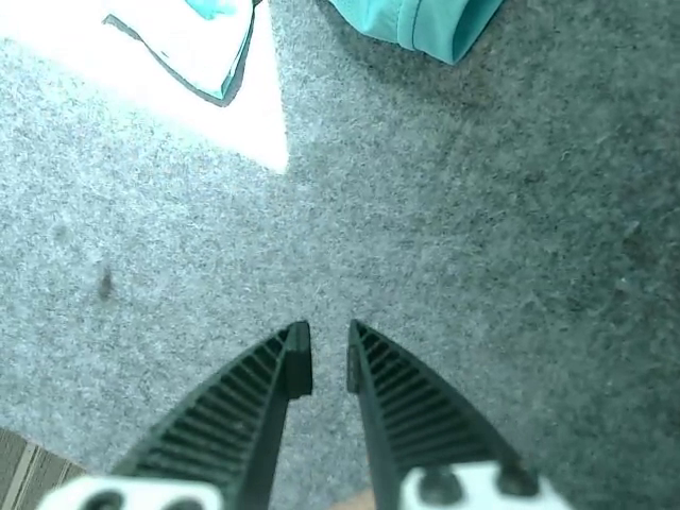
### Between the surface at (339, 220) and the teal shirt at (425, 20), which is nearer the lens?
the teal shirt at (425, 20)

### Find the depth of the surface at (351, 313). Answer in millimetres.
246 mm

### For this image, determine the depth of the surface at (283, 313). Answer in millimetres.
251 mm

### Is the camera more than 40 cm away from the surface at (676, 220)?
no

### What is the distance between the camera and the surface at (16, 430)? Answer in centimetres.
27.3 cm

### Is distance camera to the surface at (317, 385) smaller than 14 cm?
no

